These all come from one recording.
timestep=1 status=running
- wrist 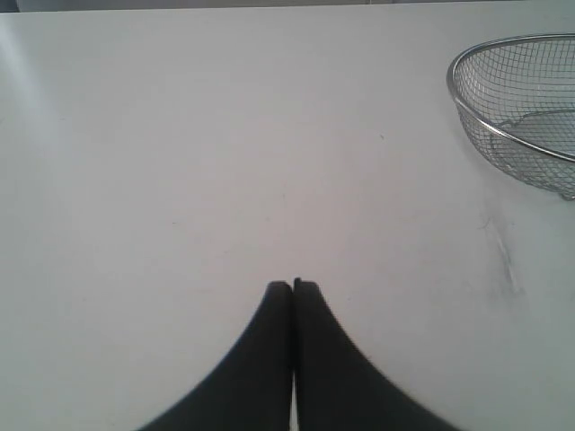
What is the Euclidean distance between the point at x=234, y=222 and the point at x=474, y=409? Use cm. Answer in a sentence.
Measured point to point, the point at x=234, y=222 and the point at x=474, y=409 are 18.3cm apart.
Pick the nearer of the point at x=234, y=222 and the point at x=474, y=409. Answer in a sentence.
Of the point at x=234, y=222 and the point at x=474, y=409, the one in front from the camera's view is the point at x=474, y=409.
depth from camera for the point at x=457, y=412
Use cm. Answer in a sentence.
The point at x=457, y=412 is at a depth of 21.8cm.
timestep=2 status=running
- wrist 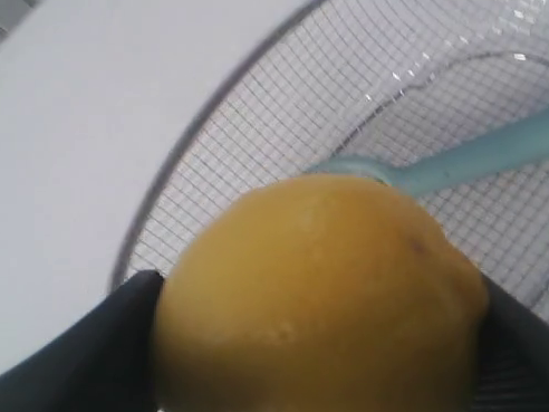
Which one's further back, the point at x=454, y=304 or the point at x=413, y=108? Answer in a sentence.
Depth comparison of the point at x=454, y=304 and the point at x=413, y=108: the farther is the point at x=413, y=108.
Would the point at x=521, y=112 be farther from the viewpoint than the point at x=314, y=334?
yes
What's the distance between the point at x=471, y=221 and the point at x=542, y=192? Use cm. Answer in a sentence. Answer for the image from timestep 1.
In the real scene, the point at x=471, y=221 and the point at x=542, y=192 are separated by 7.3cm, point to point.
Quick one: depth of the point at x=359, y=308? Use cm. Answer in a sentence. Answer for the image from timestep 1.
Along the camera's viewing axis, the point at x=359, y=308 is 26.3cm out.
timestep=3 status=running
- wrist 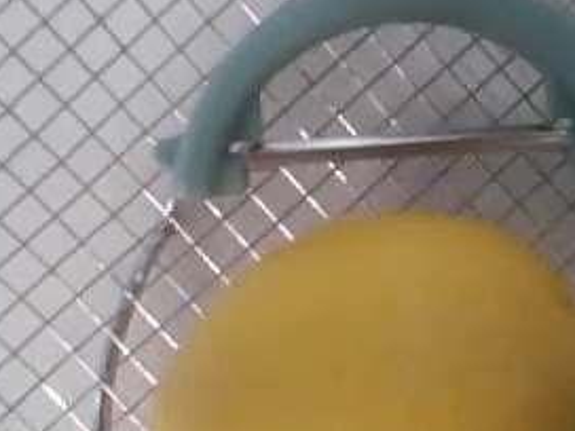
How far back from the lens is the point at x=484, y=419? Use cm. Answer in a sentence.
From the lens, the point at x=484, y=419 is about 11.1cm away.
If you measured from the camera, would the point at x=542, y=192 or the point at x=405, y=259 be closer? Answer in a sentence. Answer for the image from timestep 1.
Of the point at x=405, y=259 and the point at x=542, y=192, the one nearer the lens is the point at x=405, y=259.
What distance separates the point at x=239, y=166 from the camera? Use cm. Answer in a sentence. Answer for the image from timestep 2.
The depth of the point at x=239, y=166 is 30.2cm.
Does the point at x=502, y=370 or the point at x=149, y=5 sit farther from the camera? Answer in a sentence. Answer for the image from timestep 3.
Of the two, the point at x=502, y=370 and the point at x=149, y=5, the farther is the point at x=149, y=5.
